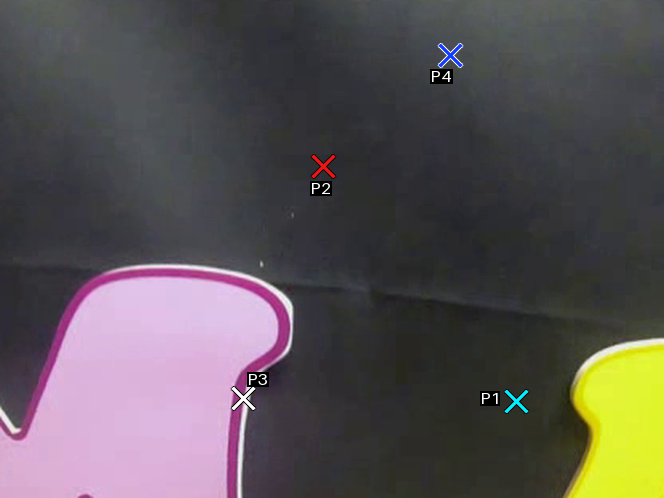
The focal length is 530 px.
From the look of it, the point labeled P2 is 24.5 cm from the camera.
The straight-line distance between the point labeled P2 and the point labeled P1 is 17.2 cm.
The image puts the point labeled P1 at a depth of 25.8 cm.
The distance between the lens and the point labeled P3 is 25.3 cm.
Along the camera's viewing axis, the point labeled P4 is 24.1 cm out.
